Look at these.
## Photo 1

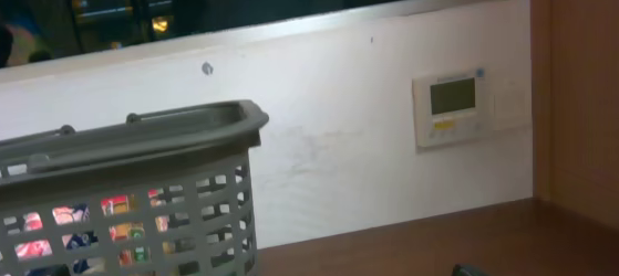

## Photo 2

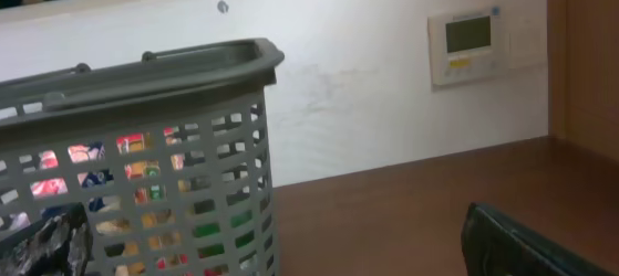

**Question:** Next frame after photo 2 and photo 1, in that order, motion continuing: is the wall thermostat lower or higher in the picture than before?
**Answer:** lower

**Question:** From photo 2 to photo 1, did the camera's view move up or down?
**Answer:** up

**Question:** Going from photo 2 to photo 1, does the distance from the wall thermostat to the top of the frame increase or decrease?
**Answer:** increase

